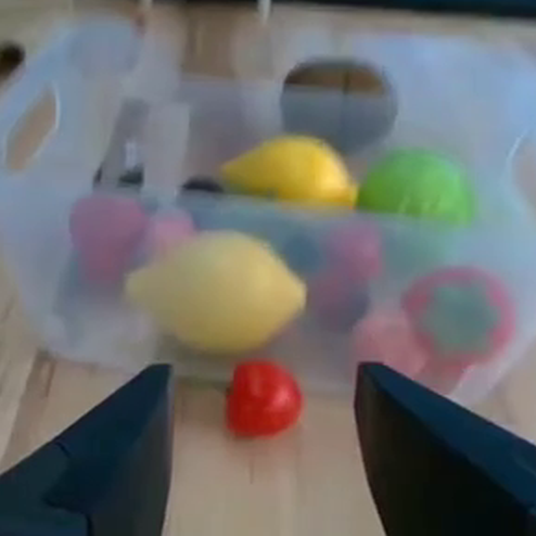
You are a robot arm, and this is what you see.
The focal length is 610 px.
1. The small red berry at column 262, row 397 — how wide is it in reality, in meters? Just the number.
0.025
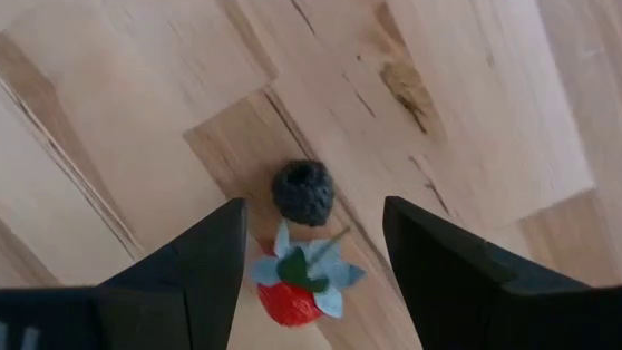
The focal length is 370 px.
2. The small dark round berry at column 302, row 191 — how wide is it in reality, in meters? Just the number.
0.023
